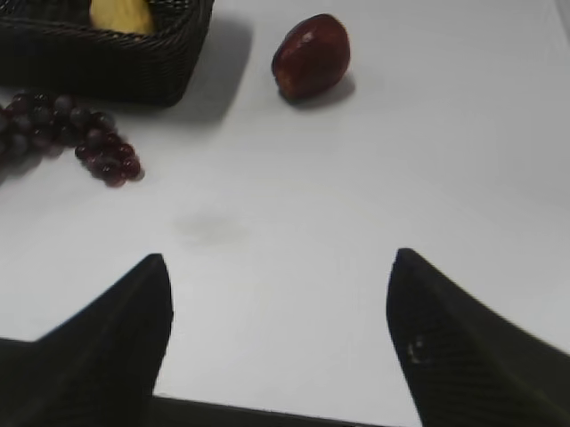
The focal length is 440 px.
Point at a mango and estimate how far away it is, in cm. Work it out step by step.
Location: (120, 13)
Endpoints: (91, 17), (151, 17)
Size in the image = 151 - 91 = 60 px
Physical size ~ 6.0 cm
Distance = focal length * physical size / size in the image = 440 * 6.0 / 60 = 44.0 cm
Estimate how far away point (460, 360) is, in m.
0.080
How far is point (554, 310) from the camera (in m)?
0.346
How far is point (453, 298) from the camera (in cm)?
9.2
